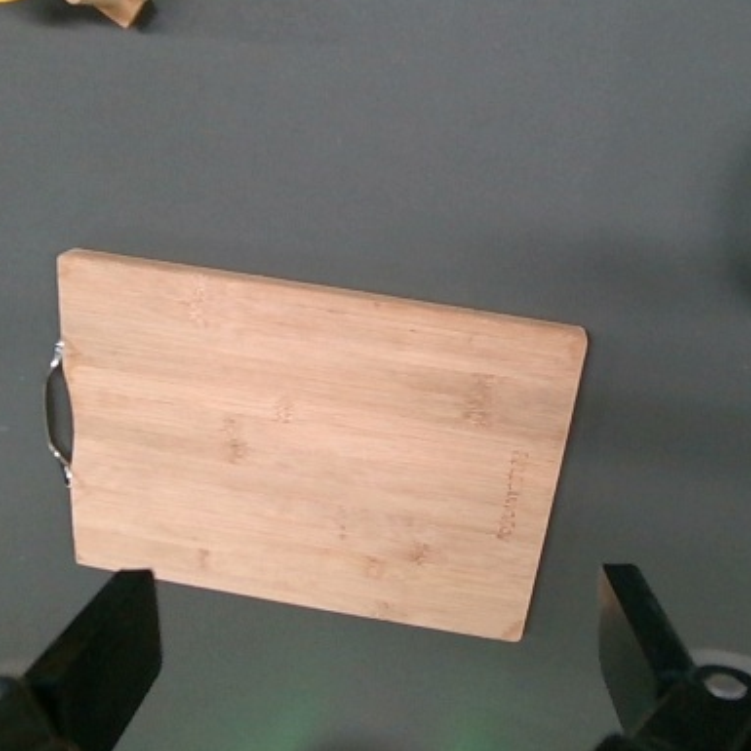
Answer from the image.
Q1. From this photo, how wide is the board? Reply in plain English.
A1. Probably around 32.5cm.

Q2. The board — depth? Reply in plain English.
A2. About 49.2cm from the camera.

